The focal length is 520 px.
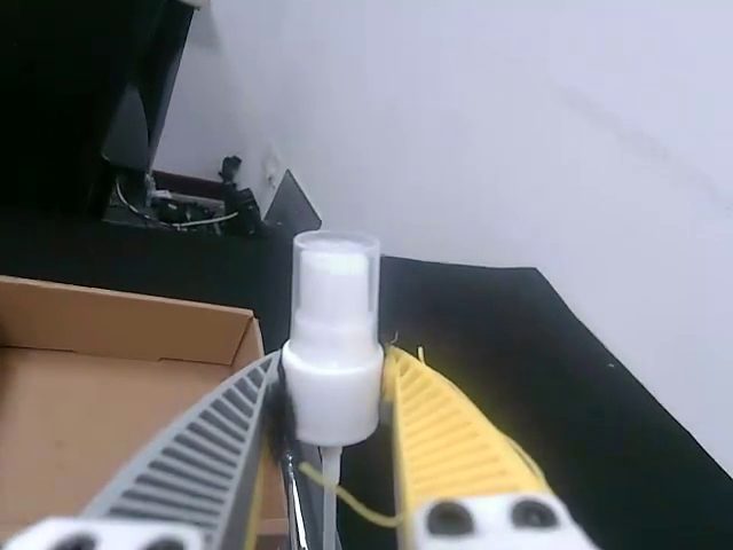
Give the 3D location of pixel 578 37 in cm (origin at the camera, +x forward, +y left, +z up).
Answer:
(81.1, -34.9, 35.8)

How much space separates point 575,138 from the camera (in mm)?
807

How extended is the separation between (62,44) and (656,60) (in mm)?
728

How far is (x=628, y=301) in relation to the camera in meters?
0.72

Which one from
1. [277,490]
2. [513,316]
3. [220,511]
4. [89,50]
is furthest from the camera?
[513,316]

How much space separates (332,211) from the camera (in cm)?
134.5

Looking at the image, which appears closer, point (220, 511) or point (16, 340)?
point (220, 511)

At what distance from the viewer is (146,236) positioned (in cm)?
47.6

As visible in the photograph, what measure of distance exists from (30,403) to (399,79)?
40.85 inches

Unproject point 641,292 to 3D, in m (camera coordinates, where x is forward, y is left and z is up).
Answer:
(0.710, -0.391, -0.033)

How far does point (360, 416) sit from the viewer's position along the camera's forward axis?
0.403ft

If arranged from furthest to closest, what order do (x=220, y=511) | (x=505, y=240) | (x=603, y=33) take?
1. (x=505, y=240)
2. (x=603, y=33)
3. (x=220, y=511)

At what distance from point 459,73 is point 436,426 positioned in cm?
101.8

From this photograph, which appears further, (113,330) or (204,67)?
(204,67)

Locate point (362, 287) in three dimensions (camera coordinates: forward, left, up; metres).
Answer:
(0.117, -0.002, -0.004)

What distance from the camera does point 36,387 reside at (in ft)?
1.01

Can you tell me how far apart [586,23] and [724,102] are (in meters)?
0.25

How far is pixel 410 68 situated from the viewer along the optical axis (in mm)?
1133

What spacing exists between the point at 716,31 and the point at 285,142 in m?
1.15

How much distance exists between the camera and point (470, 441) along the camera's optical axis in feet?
0.30

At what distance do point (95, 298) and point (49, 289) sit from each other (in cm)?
2.5

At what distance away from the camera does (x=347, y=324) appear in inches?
4.66

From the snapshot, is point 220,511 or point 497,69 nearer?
point 220,511
